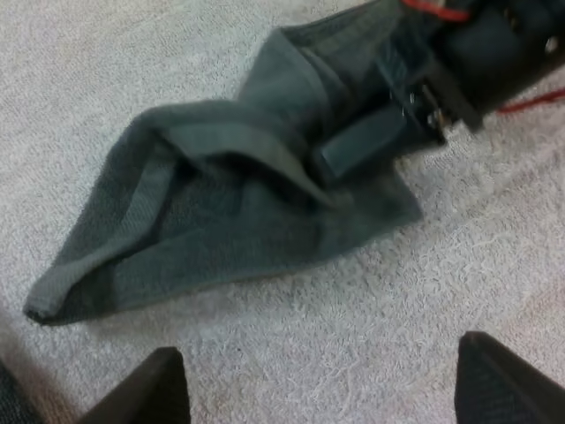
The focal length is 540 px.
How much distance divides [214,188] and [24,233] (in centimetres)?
10.5

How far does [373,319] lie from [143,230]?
0.135 meters

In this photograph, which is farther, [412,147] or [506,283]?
[506,283]

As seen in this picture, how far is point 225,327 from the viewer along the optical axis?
0.952 ft

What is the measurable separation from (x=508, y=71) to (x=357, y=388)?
0.569 feet

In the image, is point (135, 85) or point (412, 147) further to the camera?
point (135, 85)

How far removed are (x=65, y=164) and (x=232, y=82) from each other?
0.367 ft

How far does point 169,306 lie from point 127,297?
0.025 metres

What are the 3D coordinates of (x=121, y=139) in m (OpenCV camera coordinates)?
(-0.093, -0.045, 0.293)

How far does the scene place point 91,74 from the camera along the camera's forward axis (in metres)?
0.330

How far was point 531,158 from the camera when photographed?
1.143 feet

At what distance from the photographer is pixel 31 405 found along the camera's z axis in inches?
10.18

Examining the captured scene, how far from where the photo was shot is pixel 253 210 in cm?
29.8

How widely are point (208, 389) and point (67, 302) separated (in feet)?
0.271

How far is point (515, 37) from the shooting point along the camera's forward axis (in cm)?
22.8

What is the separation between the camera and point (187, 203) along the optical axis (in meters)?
0.295

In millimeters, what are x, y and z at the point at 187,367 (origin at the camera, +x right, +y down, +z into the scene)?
(-55, 75, 280)

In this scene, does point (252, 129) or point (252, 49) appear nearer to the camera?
point (252, 129)

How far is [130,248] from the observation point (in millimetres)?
276

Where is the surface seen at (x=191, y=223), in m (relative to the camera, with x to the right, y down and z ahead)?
(-0.056, 0.001, 0.292)

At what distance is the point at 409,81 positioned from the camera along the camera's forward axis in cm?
23.5
